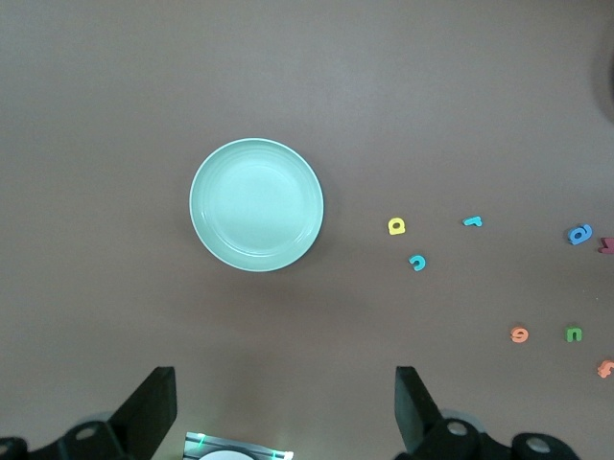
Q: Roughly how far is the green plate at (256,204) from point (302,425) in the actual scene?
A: 0.403 m.
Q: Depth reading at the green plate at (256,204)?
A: 0.566 m.
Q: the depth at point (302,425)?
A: 0.660 m.
